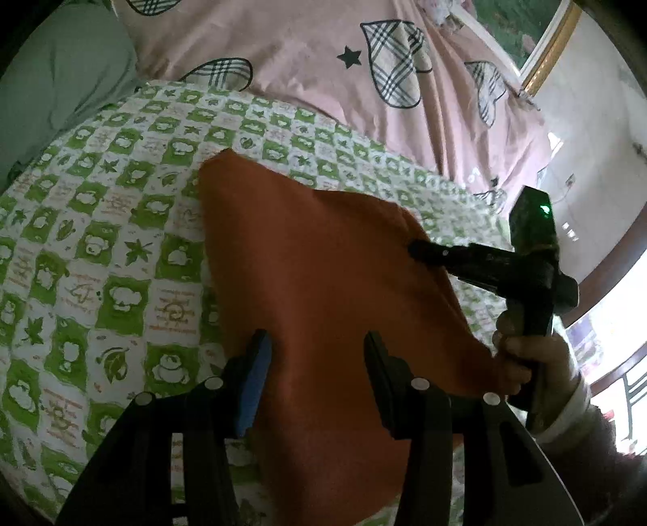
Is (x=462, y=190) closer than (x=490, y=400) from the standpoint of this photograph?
No

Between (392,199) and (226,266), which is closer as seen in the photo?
(226,266)

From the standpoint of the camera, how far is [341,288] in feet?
0.652

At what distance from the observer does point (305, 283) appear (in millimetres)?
182

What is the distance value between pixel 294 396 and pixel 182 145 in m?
0.286

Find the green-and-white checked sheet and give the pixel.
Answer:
[101, 242]

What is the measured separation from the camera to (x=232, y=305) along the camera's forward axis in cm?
14.6

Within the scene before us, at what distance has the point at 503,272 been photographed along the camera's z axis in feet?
0.525

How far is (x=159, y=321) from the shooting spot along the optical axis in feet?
0.476

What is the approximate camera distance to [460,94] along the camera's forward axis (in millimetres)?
396

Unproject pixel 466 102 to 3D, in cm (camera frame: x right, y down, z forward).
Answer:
(34.9, -40.0, 40.9)

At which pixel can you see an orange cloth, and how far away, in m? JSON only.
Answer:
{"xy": [319, 283], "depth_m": 0.190}

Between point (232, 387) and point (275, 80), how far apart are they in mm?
461

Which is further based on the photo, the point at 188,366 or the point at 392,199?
the point at 392,199

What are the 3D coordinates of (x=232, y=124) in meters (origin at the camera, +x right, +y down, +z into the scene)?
(-0.122, -0.211, 0.296)

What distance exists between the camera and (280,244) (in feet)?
0.619

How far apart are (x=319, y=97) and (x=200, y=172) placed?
0.304 meters

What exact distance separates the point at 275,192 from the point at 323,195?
6.1 cm

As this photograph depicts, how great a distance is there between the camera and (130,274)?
5.92 inches
